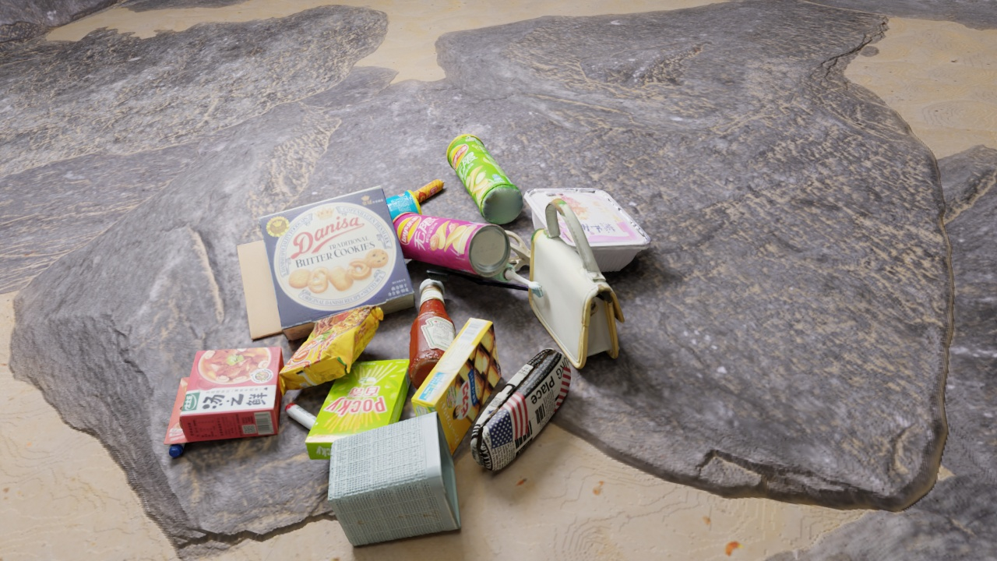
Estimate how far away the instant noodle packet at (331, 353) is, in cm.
87.8
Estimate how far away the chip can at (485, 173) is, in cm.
119.1
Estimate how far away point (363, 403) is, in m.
0.800
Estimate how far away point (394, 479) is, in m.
0.656
